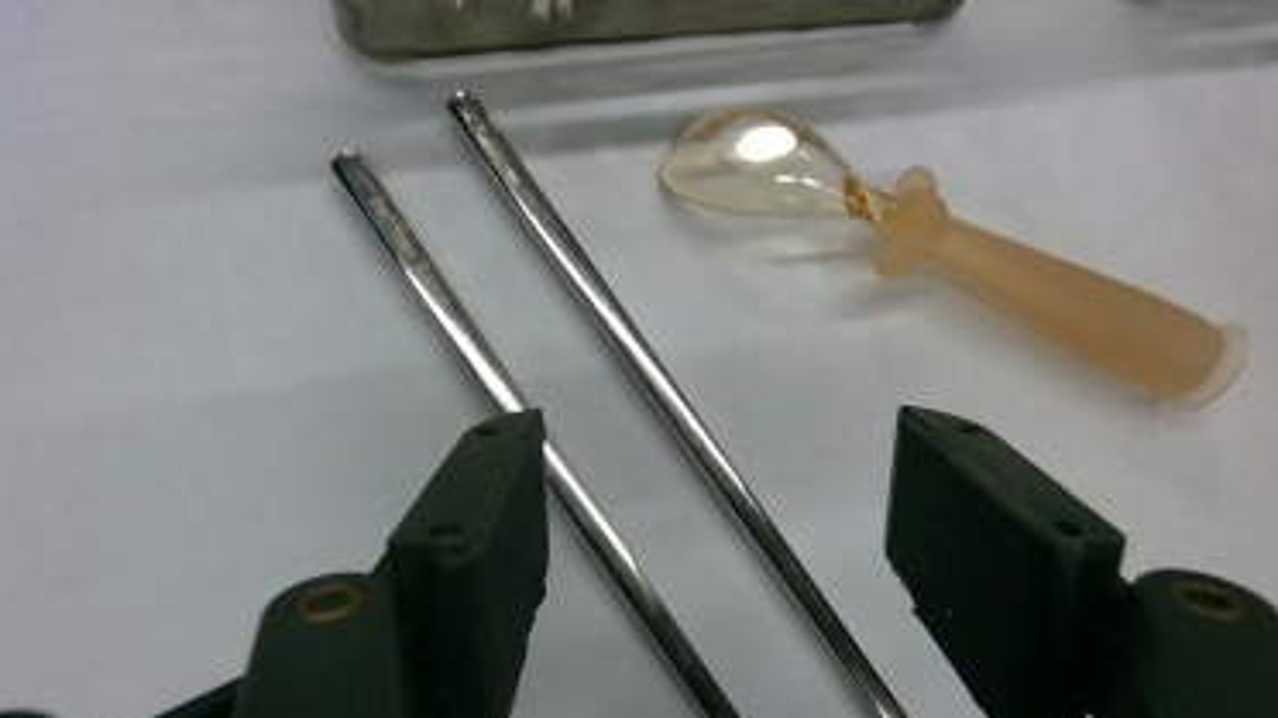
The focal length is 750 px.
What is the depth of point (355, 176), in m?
0.150
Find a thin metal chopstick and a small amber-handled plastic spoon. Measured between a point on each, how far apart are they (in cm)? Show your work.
Thin metal chopstick: at (544, 225), depth ≈ 15.4 cm
Small amber-handled plastic spoon: at (750, 163), depth ≈ 16.3 cm
Gap across the image ≈ 4.7 cm
Depth gap = 16.3 - 15.4 = 0.9 cm
Straight-line distance = √(gap across the image² + depth gap²) = √(4.7² + 0.9²) = 4.8 cm
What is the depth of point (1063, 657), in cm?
7.1
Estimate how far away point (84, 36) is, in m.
0.149
